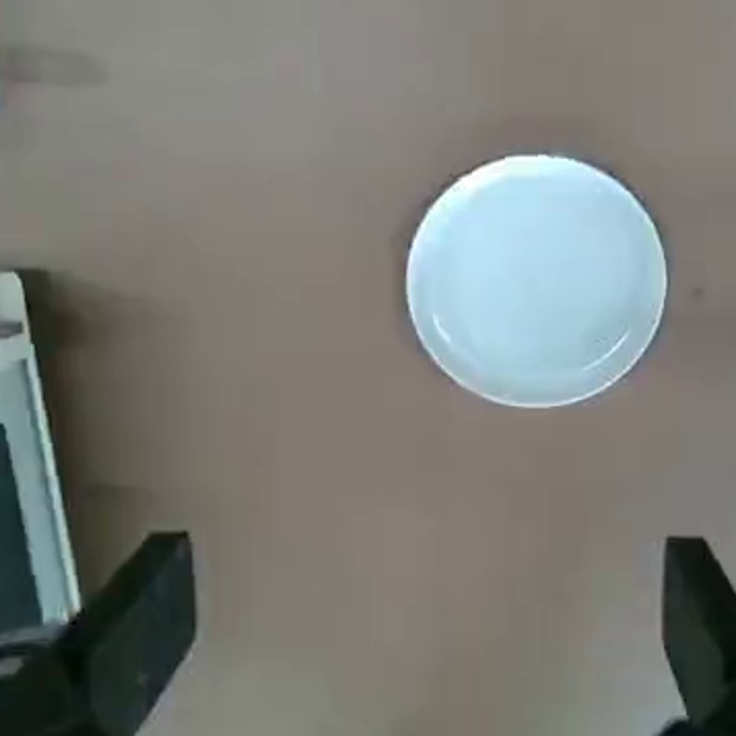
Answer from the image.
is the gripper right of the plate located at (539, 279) No.
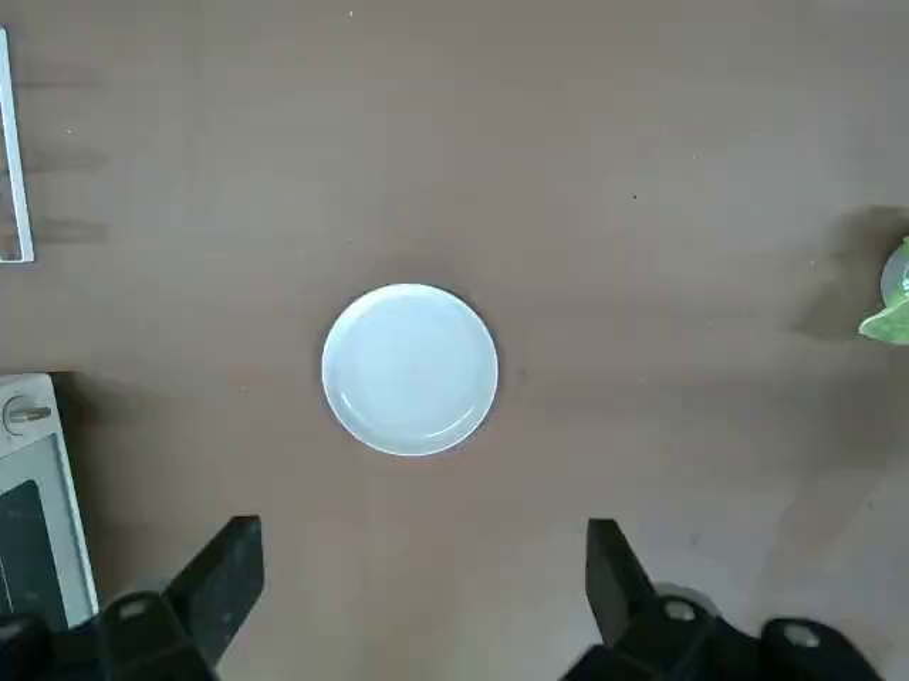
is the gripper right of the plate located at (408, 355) Yes.
